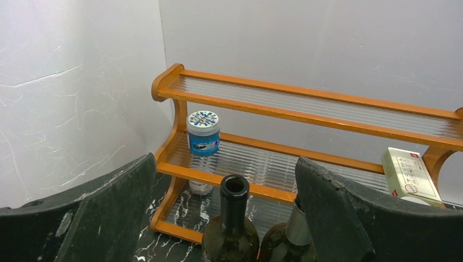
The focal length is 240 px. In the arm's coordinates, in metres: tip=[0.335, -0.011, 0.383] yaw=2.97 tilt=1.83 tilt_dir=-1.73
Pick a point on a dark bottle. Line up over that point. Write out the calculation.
Dark bottle: at (230, 238)
Where the gripper would land: (219, 224)
Offset right in the picture ~ 0.015 m
Offset up in the picture ~ 0.039 m, after correcting for the viewing angle (in raw pixels, the point is below the landing spot)
Picture right, in the arm's axes = (cos(yaw), sin(yaw)) = (cos(2.97), sin(2.97)) = (-0.985, 0.171)
Picture up, in the arm's axes = (-sin(yaw), cos(yaw)) = (-0.171, -0.985)
Move = offset right * picture right + offset up * picture up = 0.015 * (-0.985, 0.171) + 0.039 * (-0.171, -0.985) = (-0.021, -0.036) m
Target = tip + move = (0.335, -0.011) + (-0.021, -0.036) = (0.314, -0.047) m
Length of the move = sqrt((-0.021)**2 + (-0.036)**2) = 0.042 m
Lined up already (within 0.02 m)? 0.042 >= 0.02, so no
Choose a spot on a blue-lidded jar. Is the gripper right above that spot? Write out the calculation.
Blue-lidded jar: at (203, 127)
Where the gripper would land: (219, 224)
Offset right in the picture ~ -0.035 m
Offset up in the picture ~ 0.247 m
Picture right, in the arm's axes = (cos(yaw), sin(yaw)) = (cos(2.97), sin(2.97)) = (-0.985, 0.171)
Picture up, in the arm's axes = (-sin(yaw), cos(yaw)) = (-0.171, -0.985)
Move = offset right * picture right + offset up * picture up = -0.035 * (-0.985, 0.171) + 0.247 * (-0.171, -0.985) = (-0.008, -0.249) m
Target = tip + move = (0.335, -0.011) + (-0.008, -0.249) = (0.327, -0.260) m
Length of the move = sqrt((-0.008)**2 + (-0.249)**2) = 0.249 m
Lined up (within 0.02 m)? 0.249 >= 0.02, so no
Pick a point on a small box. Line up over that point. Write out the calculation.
Small box: at (409, 179)
Where the gripper would land: (219, 224)
Offset right in the picture ~ 0.313 m
Offset up in the picture ~ 0.160 m
Picture right, in the arm's axes = (cos(yaw), sin(yaw)) = (cos(2.97), sin(2.97)) = (-0.985, 0.171)
Picture up, in the arm's axes = (-sin(yaw), cos(yaw)) = (-0.171, -0.985)
Move = offset right * picture right + offset up * picture up = 0.313 * (-0.985, 0.171) + 0.160 * (-0.171, -0.985) = (-0.336, -0.104) m
Target = tip + move = (0.335, -0.011) + (-0.336, -0.104) = (-0.001, -0.115) m
Length of the move = sqrt((-0.336)**2 + (-0.104)**2) = 0.352 m
Lined up already (within 0.02 m)? 0.352 >= 0.02, so no
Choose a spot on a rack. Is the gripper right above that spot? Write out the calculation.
Rack: at (259, 159)
Where the gripper would land: (219, 224)
Offset right in the picture ~ 0.078 m
Offset up in the picture ~ 0.243 m
Picture right, in the arm's axes = (cos(yaw), sin(yaw)) = (cos(2.97), sin(2.97)) = (-0.985, 0.171)
Picture up, in the arm's axes = (-sin(yaw), cos(yaw)) = (-0.171, -0.985)
Move = offset right * picture right + offset up * picture up = 0.078 * (-0.985, 0.171) + 0.243 * (-0.171, -0.985) = (-0.118, -0.226) m
Target = tip + move = (0.335, -0.011) + (-0.118, -0.226) = (0.217, -0.237) m
Length of the move = sqrt((-0.118)**2 + (-0.226)**2) = 0.255 m
Lined up (within 0.02 m)? 0.255 >= 0.02, so no
